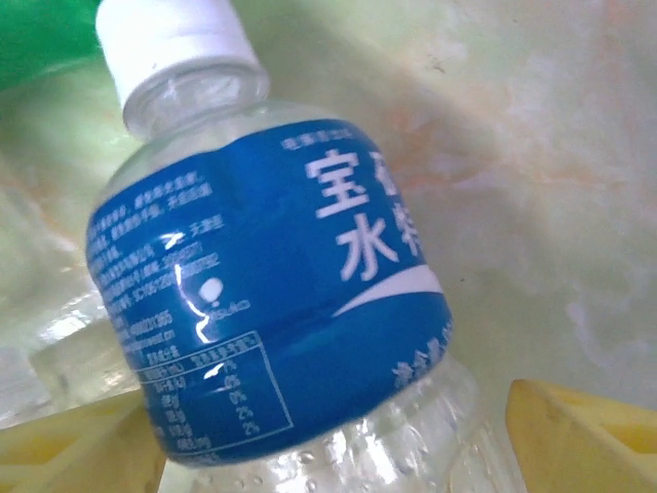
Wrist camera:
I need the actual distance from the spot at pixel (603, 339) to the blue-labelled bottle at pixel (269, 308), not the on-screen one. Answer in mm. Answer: 107 millimetres
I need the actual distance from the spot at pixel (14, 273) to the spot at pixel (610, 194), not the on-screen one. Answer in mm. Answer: 183 millimetres
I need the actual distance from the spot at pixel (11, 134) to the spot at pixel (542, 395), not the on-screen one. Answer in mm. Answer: 163 millimetres
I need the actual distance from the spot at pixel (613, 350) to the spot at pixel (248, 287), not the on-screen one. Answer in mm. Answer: 113 millimetres
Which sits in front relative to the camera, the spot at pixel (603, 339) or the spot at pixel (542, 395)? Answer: the spot at pixel (542, 395)
